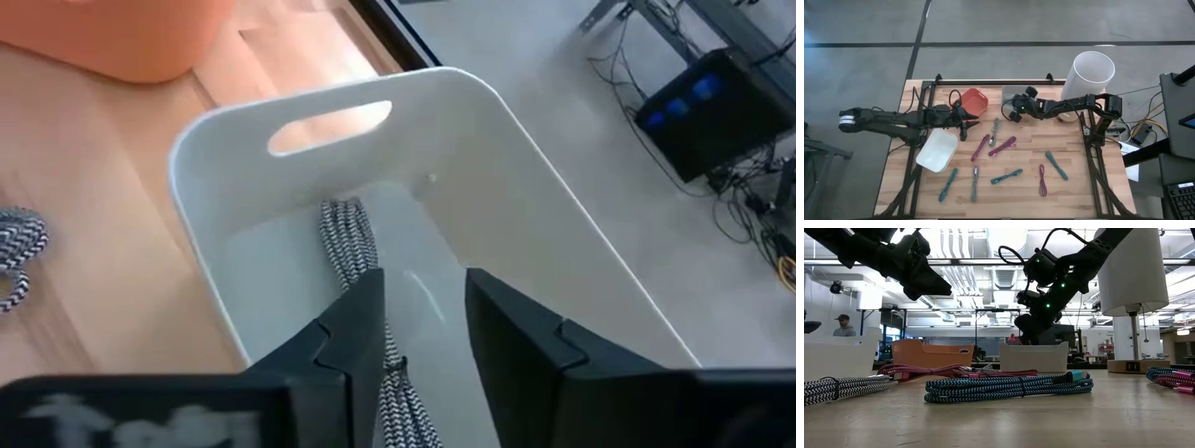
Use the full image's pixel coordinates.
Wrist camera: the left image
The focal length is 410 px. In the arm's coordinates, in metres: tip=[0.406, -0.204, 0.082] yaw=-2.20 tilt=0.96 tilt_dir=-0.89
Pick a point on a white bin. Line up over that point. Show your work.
White bin: at (499, 137)
Where the gripper would land: (350, 362)
Error right in the picture: about 0.047 m
Error up in the picture: about 0.090 m
Picture right, in the arm's axes = (cos(yaw), sin(yaw)) = (cos(-2.20), sin(-2.20)) = (-0.589, -0.808)
Picture up, in the arm's axes = (-sin(yaw), cos(yaw)) = (0.808, -0.589)
Move = error right * picture right + error up * picture up = 0.047 * (-0.589, -0.808) + 0.090 * (0.808, -0.589) = (0.045, -0.091) m
Target = tip + move = (0.406, -0.204) + (0.045, -0.091) = (0.451, -0.295) m
Distance to move = sqrt(0.045^2 + (-0.091)^2) = 0.102 m
Lined up before the move (within 0.02 m)? 0.102 >= 0.02, so no
